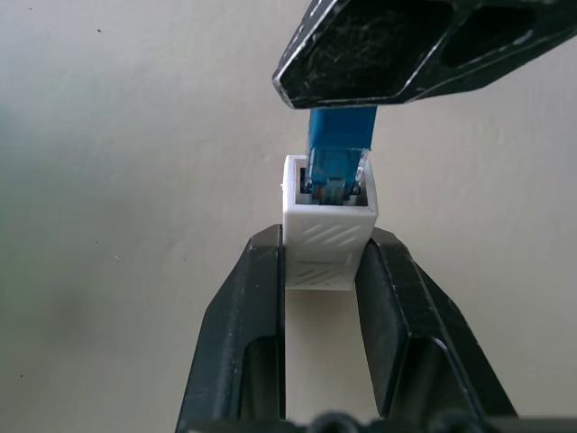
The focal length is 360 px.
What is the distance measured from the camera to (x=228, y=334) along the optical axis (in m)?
0.062

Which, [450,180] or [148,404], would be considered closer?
[148,404]

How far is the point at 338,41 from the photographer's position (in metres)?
0.054

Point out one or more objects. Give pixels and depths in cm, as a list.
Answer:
- white coupler (326, 242): 8.4 cm

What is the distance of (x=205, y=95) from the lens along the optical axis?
113 mm

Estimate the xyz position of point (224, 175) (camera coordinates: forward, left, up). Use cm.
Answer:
(10.5, 1.9, 1.3)

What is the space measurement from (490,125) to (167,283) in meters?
0.113

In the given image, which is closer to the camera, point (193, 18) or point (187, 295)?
point (187, 295)

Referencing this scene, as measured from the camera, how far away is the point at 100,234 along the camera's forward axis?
0.097 metres

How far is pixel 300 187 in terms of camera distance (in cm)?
8.2

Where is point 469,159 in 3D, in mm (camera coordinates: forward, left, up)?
(113, -58, 19)

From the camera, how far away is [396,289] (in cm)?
6.9

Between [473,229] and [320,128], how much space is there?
0.204ft

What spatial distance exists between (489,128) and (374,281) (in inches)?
2.99

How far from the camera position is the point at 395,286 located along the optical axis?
6.9 centimetres

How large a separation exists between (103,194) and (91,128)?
22 mm

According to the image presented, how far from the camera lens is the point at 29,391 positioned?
85 mm

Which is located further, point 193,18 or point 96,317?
point 193,18
